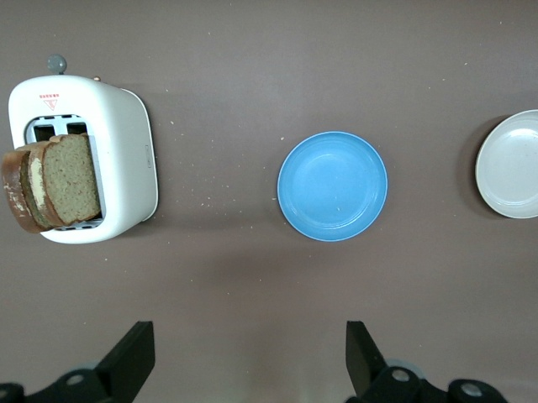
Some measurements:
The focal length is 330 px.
1. Is the right half of the image free of the toaster?
yes
2. After the wrist spins the camera 360 degrees about its viewing axis, where does the toaster appear, right or left?
left
